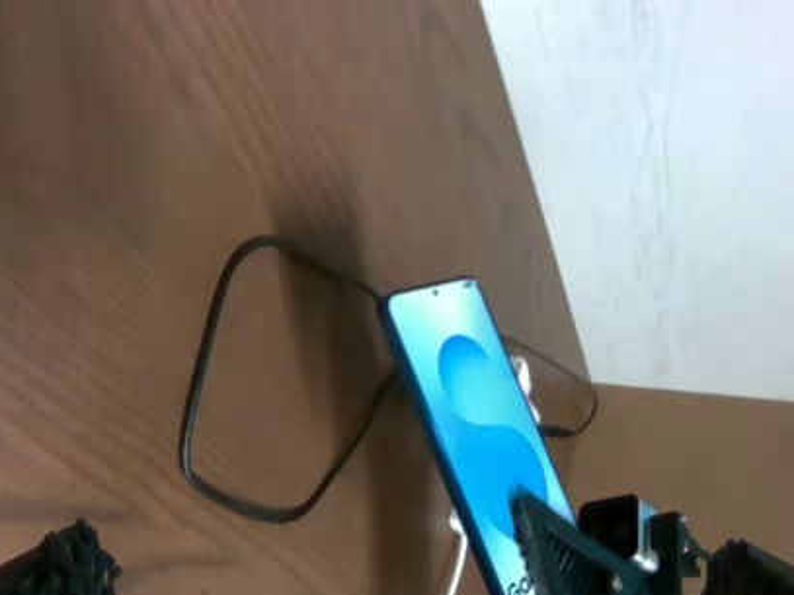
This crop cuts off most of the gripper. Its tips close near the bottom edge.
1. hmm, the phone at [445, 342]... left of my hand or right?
right
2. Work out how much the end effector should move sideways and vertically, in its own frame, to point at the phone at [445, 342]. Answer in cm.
right: 1.8cm, down: 5.6cm
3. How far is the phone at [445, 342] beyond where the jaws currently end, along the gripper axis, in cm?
about 20.2cm
